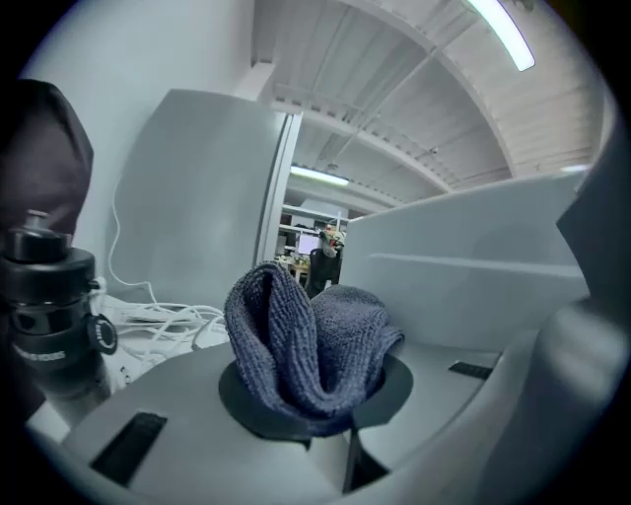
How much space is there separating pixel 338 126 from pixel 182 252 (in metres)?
2.397

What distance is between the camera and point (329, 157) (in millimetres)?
2744

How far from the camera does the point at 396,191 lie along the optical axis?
365.4 centimetres

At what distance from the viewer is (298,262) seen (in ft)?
8.363

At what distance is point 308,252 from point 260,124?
96.36 inches

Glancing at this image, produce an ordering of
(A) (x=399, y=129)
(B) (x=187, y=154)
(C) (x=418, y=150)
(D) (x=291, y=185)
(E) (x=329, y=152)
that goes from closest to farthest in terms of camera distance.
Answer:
1. (B) (x=187, y=154)
2. (A) (x=399, y=129)
3. (C) (x=418, y=150)
4. (E) (x=329, y=152)
5. (D) (x=291, y=185)

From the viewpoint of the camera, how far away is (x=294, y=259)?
263.8 cm

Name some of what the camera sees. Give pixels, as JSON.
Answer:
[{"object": "dark blue cloth", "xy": [306, 335]}]

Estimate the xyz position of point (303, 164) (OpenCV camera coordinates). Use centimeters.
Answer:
(-23.8, -199.3, 315.4)

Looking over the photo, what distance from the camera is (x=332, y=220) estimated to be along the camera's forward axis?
3.687 meters

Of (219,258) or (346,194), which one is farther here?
(346,194)

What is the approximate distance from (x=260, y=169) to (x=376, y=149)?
243.6 centimetres

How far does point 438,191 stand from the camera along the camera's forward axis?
301.5cm

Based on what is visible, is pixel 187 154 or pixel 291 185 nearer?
pixel 187 154

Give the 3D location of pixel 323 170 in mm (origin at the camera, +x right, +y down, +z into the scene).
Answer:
(247, -1915, 3291)

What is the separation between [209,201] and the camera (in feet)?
1.251

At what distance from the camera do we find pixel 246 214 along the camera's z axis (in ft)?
1.411

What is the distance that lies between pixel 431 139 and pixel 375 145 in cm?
93.9
